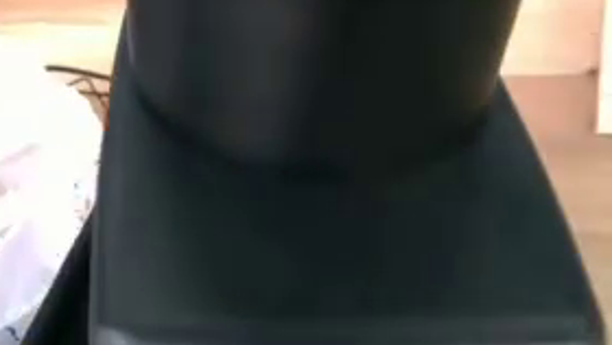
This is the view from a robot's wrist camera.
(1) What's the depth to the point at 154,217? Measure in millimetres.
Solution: 59 millimetres
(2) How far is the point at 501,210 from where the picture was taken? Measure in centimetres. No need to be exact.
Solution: 6 centimetres
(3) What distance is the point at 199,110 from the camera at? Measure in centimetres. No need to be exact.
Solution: 6 centimetres
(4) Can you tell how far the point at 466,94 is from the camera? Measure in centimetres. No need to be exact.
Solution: 6 centimetres
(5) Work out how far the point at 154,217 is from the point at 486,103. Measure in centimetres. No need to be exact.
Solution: 3 centimetres
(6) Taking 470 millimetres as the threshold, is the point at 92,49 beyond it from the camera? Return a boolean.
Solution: true
